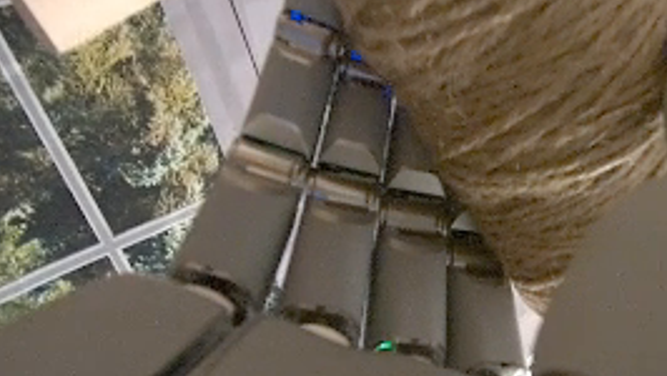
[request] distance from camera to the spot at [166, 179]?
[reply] About 23.0 inches from the camera.
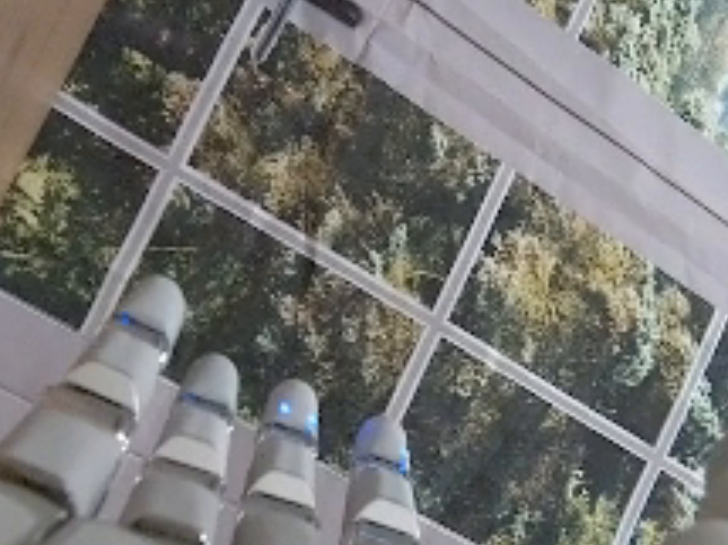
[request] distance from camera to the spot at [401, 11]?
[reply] About 21.4 inches from the camera.
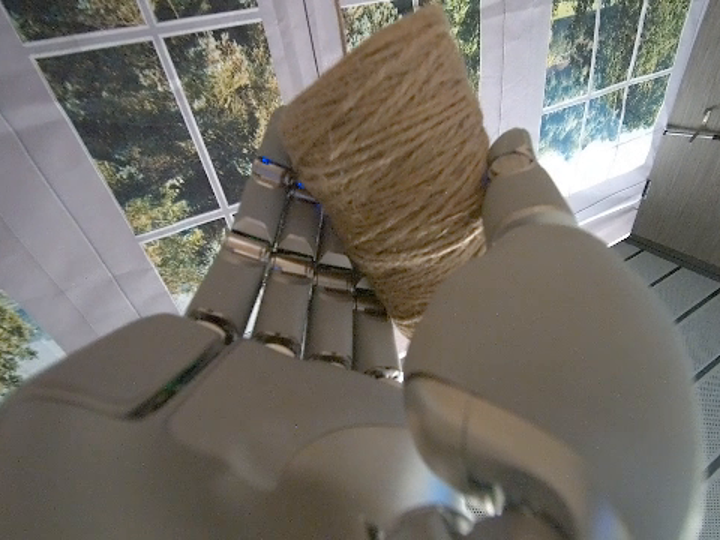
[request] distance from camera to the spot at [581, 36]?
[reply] About 24.3 inches from the camera.
